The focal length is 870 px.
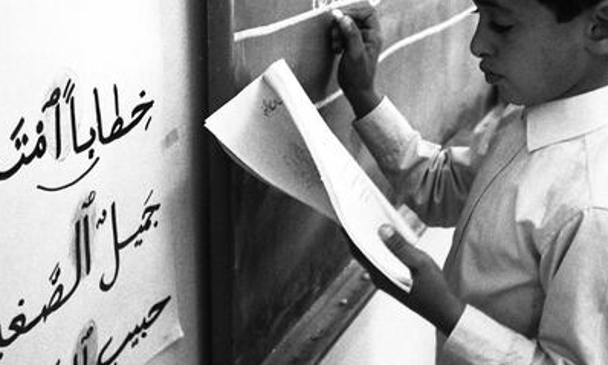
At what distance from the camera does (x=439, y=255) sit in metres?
1.77

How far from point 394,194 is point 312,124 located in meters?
0.52

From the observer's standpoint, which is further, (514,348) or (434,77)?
(434,77)

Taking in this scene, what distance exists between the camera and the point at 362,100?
42.1 inches

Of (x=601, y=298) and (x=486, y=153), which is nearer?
(x=601, y=298)

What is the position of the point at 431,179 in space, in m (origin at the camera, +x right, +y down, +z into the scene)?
(0.17, 0.00, 1.18)

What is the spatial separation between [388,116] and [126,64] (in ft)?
1.52

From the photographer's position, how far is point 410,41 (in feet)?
4.15

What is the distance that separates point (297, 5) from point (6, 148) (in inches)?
16.0

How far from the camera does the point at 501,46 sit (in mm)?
901

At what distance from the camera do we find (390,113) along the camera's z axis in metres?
1.09

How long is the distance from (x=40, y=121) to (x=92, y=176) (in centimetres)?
8

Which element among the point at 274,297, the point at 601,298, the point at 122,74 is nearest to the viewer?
the point at 122,74

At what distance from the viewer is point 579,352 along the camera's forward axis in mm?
866

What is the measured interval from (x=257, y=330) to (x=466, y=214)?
277 millimetres

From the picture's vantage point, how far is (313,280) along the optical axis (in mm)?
1135

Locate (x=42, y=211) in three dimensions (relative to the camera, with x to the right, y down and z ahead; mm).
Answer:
(-187, 20, 637)

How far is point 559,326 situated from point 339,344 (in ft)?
1.66

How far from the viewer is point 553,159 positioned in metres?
0.93

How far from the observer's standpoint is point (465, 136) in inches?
65.1

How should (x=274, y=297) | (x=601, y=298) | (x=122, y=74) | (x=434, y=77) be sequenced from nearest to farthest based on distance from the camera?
(x=122, y=74) → (x=601, y=298) → (x=274, y=297) → (x=434, y=77)

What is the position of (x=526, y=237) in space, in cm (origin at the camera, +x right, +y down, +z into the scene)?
(24, 6, 92)

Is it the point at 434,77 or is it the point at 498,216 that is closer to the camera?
the point at 498,216
